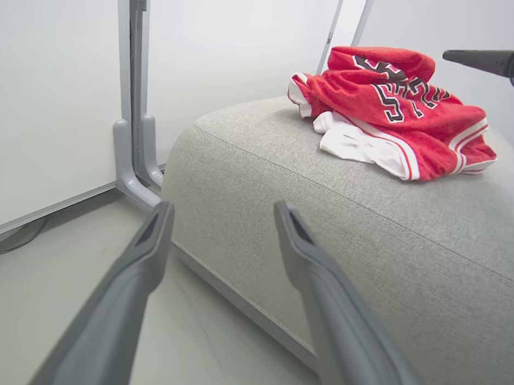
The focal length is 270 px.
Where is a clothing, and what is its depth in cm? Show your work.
Position in the image: (397, 109)
Opposite edges: (292, 75), (485, 142)
Size in the image = √((485 − 292)² + (142 − 75)²) = 204 px
True size ≈ 27.5 cm
Distance = focal length × true size / size in the image = 270 × 27.5 / 204 = 36.4 cm
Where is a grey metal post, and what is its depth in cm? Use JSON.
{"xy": [134, 109], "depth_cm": 64.9}
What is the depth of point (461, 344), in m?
0.239
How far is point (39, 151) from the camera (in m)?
0.504
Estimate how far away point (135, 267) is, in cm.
7.3
